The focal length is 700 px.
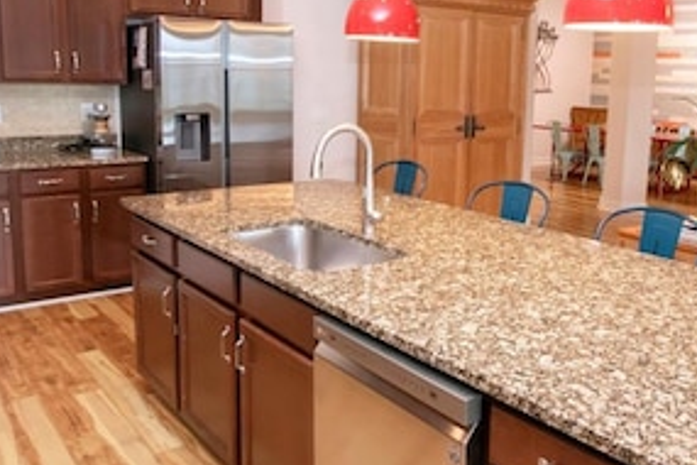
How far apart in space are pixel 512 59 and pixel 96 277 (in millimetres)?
3197

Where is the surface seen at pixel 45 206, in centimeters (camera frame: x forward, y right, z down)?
(428, -173, -17)

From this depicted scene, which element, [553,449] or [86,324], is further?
[86,324]

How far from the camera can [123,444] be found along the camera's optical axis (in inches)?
116

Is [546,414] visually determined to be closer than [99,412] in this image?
Yes

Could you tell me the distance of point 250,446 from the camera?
2.39m

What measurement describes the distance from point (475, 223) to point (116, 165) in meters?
2.55

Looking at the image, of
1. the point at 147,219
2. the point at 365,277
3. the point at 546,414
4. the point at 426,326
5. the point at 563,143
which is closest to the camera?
the point at 546,414

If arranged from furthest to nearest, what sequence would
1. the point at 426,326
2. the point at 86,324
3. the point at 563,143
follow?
the point at 563,143
the point at 86,324
the point at 426,326

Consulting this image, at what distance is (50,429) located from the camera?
10.0 feet

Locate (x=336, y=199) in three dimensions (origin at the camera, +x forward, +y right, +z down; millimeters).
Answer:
(3138, -41, -158)

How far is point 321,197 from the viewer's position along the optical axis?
3.19 metres

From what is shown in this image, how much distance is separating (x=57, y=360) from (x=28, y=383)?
0.78 ft

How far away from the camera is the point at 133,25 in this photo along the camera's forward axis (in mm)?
4385

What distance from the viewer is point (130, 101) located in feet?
15.2

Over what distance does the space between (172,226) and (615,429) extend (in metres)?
1.86

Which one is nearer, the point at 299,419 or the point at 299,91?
the point at 299,419

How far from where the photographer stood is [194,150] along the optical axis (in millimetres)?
4413

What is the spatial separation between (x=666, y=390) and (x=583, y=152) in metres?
8.35

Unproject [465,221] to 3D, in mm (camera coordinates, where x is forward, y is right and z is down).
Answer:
(2724, 470, -50)

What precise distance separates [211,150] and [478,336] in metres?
3.18

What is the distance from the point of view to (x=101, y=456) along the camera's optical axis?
2.86 m

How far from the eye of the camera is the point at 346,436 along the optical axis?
1832 millimetres
